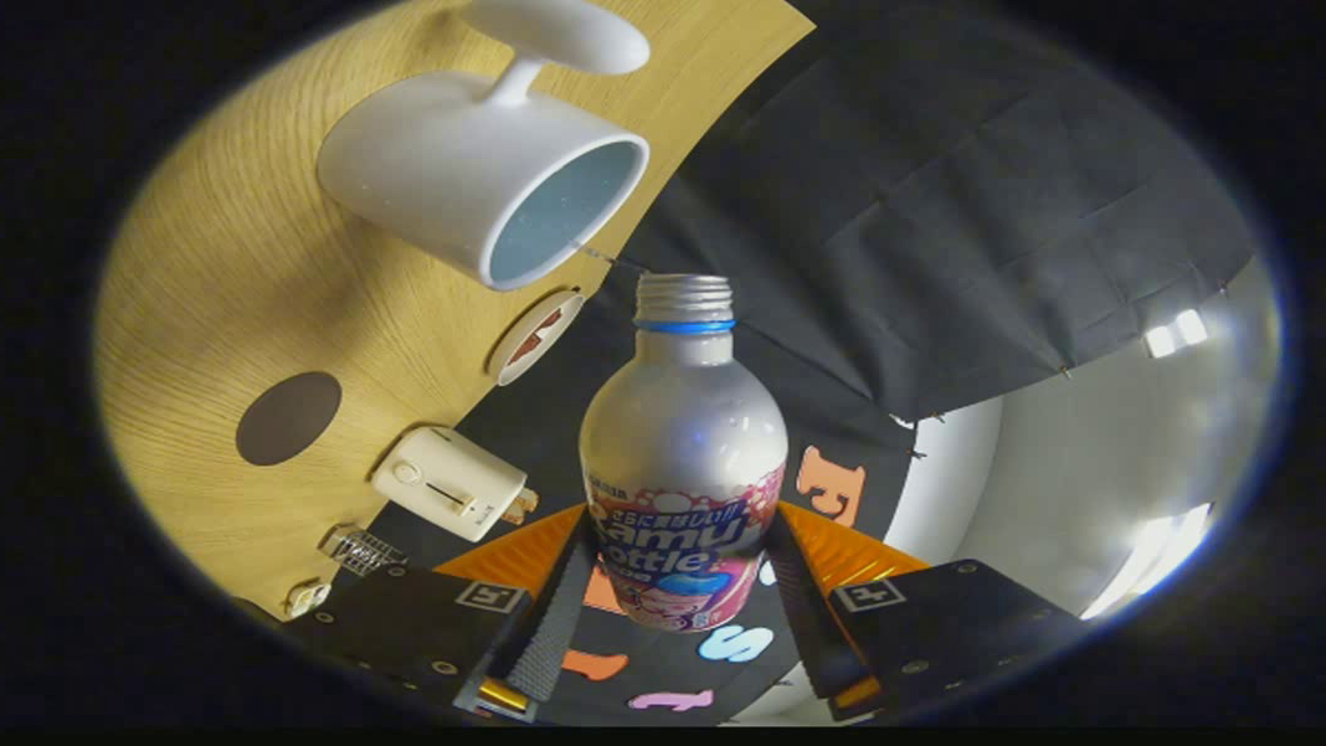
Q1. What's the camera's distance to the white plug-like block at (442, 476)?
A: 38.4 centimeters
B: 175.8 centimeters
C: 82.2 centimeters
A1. A

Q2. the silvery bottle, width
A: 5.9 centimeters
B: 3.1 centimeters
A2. A

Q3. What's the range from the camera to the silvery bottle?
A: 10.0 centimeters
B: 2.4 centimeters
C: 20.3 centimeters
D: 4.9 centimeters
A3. A

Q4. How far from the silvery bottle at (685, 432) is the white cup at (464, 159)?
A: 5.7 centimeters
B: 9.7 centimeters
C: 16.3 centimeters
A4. B

